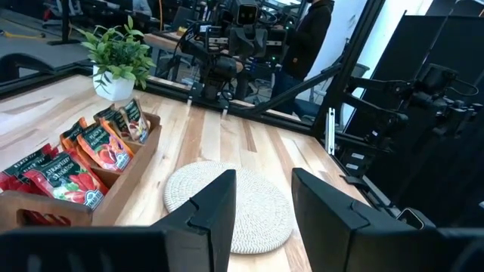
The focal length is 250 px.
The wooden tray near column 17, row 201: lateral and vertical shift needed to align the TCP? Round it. 20 cm to the left, 6 cm down.
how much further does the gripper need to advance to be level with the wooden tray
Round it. 7 cm.
